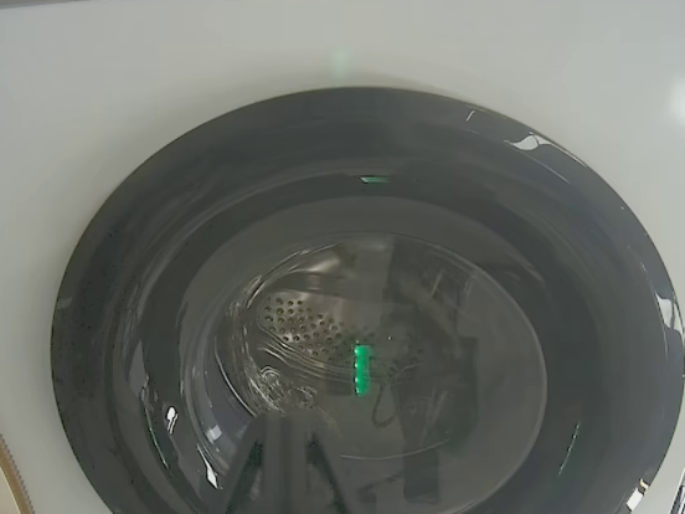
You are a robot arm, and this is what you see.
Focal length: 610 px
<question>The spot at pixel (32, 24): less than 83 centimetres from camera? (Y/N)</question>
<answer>Y</answer>
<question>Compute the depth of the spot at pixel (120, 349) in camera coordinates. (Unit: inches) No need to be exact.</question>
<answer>Looks like 17 inches.</answer>
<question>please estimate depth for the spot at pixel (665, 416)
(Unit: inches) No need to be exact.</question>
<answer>The depth is 17 inches.</answer>
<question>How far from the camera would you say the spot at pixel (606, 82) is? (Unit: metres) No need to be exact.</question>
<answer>Roughly 0.36 metres from the viewpoint.</answer>
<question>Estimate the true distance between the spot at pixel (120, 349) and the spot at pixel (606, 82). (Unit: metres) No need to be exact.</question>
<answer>Best guess: 0.35 metres.</answer>
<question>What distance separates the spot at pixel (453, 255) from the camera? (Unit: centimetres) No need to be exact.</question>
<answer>It's roughly 44 centimetres from the lens.</answer>
